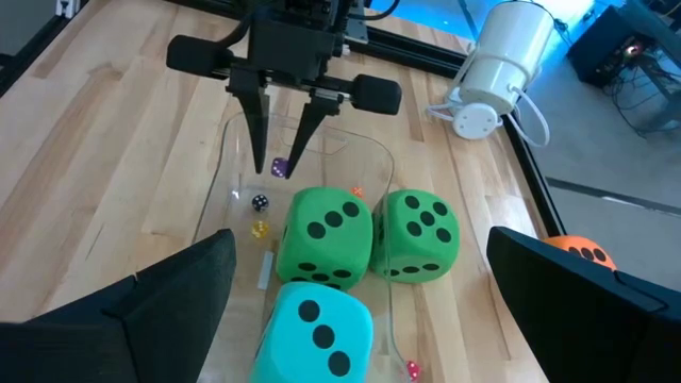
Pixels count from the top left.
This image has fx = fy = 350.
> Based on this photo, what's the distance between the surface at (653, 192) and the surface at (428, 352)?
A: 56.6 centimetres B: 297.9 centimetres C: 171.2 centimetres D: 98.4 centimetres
B: 297.9 centimetres
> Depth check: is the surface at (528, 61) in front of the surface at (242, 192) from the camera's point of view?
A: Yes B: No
B: No
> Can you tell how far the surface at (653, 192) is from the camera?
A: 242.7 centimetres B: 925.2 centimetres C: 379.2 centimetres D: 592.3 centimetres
A: 242.7 centimetres
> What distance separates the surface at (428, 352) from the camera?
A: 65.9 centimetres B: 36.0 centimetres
B: 36.0 centimetres
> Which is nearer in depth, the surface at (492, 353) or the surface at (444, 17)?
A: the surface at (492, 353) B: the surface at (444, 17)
A: the surface at (492, 353)
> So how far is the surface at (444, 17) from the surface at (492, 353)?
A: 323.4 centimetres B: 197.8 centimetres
A: 323.4 centimetres
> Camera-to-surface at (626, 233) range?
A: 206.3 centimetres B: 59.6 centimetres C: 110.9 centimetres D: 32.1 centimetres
A: 206.3 centimetres
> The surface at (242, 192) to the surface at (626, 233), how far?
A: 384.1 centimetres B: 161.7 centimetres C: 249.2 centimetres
C: 249.2 centimetres
